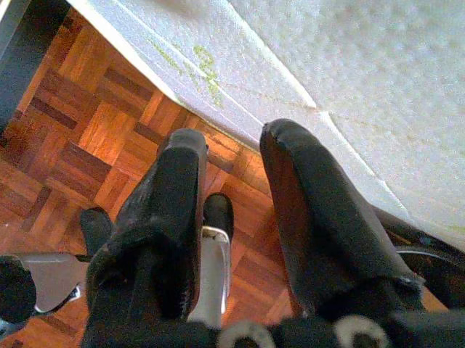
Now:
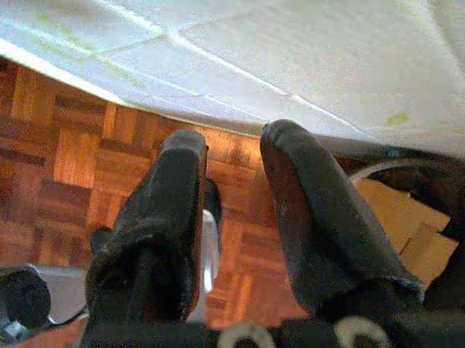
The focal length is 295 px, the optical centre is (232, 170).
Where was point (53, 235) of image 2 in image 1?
[59, 198]
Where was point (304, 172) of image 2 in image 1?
on the gripper
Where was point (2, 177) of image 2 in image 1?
[29, 127]
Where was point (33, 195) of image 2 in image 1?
[53, 154]
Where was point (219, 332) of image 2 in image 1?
on the gripper
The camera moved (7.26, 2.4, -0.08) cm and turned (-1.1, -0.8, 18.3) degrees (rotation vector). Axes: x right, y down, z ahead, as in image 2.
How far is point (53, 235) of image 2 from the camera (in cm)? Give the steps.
Same point in image 1: (59, 198)
Lens distortion: small
With the camera's turn undone = (59, 198) rotated by (1.1, 0.8, -18.3) degrees = (81, 244)
Parallax in x = 81 - 53 = 28 px
Pixels from centre = 81 - 232 = -151 px
Depth = (focal length * move right - pixels from centre * move ahead) / parallax = (295 * 7.26 - (-151) * (-0.08)) / 28 = (2141.7 - 12.08) / 28 = 2129.62 / 28 = 76.1 cm
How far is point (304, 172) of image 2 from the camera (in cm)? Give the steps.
Same point in image 1: it moves with the camera, so can't triangulate
Estimated depth ≈ 6.8 cm
